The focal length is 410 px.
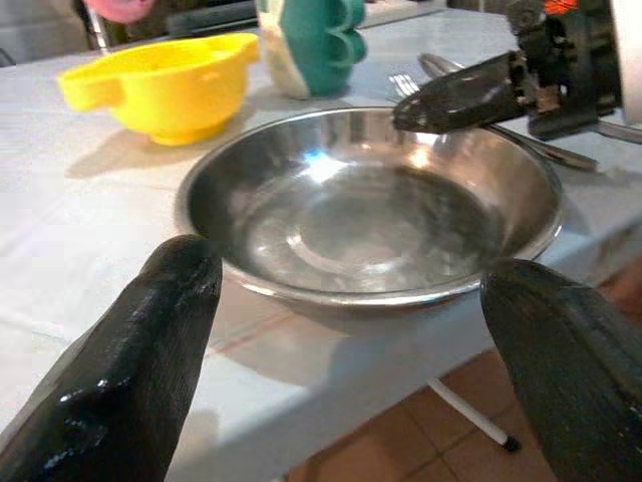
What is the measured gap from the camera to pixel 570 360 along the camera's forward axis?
0.066m

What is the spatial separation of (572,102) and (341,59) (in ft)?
0.640

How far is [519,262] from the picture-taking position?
0.302ft

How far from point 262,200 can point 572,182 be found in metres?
0.162

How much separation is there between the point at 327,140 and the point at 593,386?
0.653ft

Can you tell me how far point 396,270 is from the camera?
7.00 inches

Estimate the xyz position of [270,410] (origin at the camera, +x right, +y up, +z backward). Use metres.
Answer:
(-0.017, -0.053, -0.127)

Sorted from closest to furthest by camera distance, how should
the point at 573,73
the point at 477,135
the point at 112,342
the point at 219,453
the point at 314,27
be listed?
the point at 112,342, the point at 219,453, the point at 573,73, the point at 477,135, the point at 314,27

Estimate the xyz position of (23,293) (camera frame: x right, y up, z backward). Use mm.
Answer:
(-135, -24, -182)

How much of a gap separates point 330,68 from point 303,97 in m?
0.036

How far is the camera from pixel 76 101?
258 millimetres

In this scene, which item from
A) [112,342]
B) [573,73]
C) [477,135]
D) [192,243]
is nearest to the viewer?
[112,342]

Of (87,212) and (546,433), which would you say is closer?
(546,433)

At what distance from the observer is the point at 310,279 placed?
0.577 feet

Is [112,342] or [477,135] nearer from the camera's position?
[112,342]

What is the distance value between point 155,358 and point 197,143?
0.851 ft

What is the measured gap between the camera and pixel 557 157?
229 mm

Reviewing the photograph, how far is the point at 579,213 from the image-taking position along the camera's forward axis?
0.190 metres

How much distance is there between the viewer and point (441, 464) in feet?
2.640

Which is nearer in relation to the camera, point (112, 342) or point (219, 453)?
point (112, 342)

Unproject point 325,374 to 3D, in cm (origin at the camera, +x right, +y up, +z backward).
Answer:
(0.0, -4.4, -13.5)

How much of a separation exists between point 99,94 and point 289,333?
8.15 inches

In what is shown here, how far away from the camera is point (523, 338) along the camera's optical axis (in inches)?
3.17
